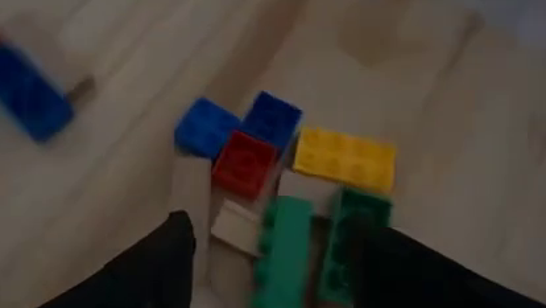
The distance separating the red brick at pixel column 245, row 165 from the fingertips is 6 inches.
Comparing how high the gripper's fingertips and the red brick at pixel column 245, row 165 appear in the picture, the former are lower.
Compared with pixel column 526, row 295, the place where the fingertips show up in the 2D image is higher.
